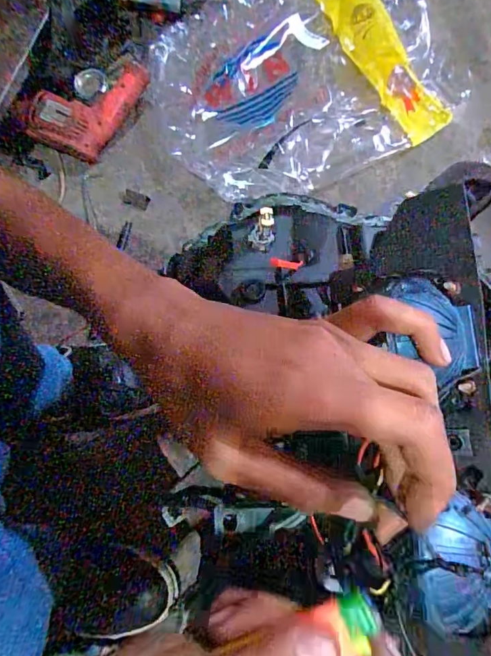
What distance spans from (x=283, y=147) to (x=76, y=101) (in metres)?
0.350

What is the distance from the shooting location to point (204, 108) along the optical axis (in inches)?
27.36

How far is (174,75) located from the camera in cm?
72.6

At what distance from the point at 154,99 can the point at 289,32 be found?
26.4 centimetres

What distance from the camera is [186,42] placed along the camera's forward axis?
733mm

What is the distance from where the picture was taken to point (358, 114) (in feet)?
2.272

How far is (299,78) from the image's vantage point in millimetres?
696

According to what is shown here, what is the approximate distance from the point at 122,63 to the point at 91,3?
111 millimetres

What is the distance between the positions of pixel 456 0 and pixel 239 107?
44.3 centimetres

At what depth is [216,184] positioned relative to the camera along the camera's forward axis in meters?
0.673

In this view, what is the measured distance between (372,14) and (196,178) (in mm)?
397

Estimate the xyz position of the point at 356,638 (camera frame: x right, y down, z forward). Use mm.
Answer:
(45, 124, 169)

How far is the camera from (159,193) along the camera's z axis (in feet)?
2.363

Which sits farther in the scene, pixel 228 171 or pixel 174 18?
pixel 174 18

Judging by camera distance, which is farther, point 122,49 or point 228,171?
point 122,49

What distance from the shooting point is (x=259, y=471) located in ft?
0.588

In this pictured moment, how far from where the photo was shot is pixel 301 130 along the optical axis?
0.660 metres

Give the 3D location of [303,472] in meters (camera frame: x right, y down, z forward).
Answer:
(0.025, 0.061, 0.179)

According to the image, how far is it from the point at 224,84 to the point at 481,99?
0.426 m

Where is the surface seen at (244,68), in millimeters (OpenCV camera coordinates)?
(-1, -438, 702)
